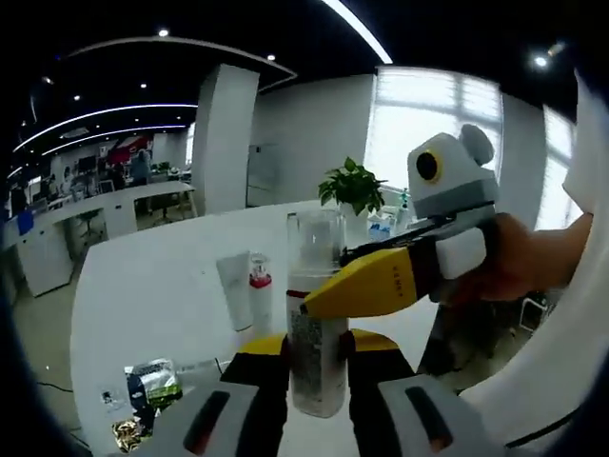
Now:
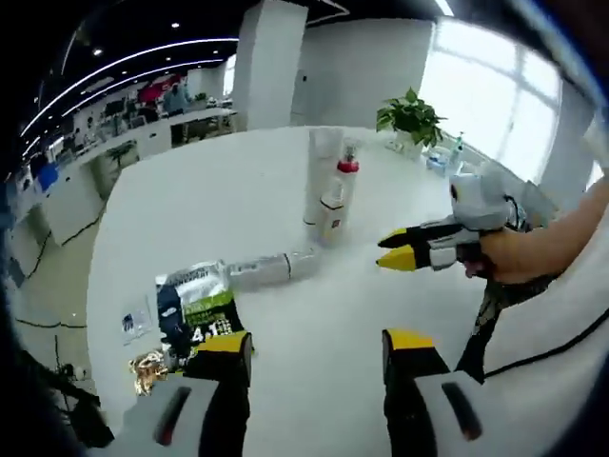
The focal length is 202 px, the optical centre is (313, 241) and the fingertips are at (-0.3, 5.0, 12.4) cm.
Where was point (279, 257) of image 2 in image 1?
[211, 361]
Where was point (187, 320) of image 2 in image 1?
[150, 402]
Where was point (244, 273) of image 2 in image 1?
[184, 373]
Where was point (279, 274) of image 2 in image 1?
[211, 374]
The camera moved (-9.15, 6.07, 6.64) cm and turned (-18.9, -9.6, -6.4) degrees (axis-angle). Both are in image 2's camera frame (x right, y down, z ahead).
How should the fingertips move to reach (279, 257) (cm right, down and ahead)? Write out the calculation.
In image 1: (211, 361)
Lens distortion: too large to triangulate
Depth ~ 26.9 cm
Right of the camera ~ -4.7 cm
Down from the camera ~ 2.1 cm
From the fingertips = (right, down, depth) - fingertips = (-4.7, 2.1, 26.9) - (-0.3, 5.0, 12.4) = (-4.4, -2.9, 14.5) cm
Between the fingers? no
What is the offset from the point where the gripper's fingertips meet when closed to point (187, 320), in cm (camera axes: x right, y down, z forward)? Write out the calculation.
In image 1: (150, 402)
Lens distortion: too large to triangulate
Depth ~ 20.4 cm
Right of the camera ~ -15.9 cm
Down from the camera ~ 10.0 cm
From the fingertips = (right, down, depth) - fingertips = (-15.9, 10.0, 20.4) - (-0.3, 5.0, 12.4) = (-15.6, 5.0, 8.0) cm
Between the fingers? no
